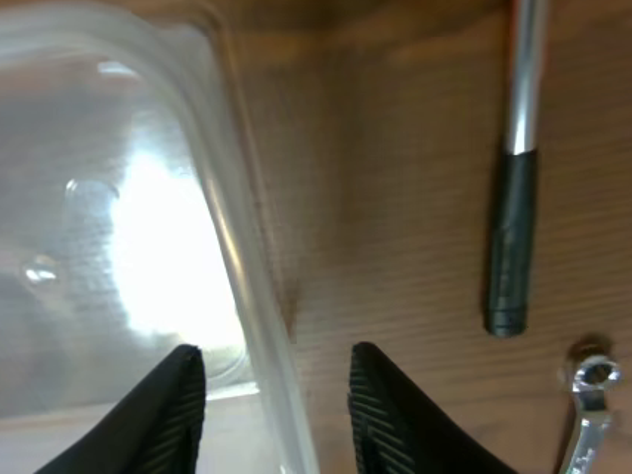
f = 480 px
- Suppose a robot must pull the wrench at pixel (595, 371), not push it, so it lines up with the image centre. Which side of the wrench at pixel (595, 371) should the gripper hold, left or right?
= left
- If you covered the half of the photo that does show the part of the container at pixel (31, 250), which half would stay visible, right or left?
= right
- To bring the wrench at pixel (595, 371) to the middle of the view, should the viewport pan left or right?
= right
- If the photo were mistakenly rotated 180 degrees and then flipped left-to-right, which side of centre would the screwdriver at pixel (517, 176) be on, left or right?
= right
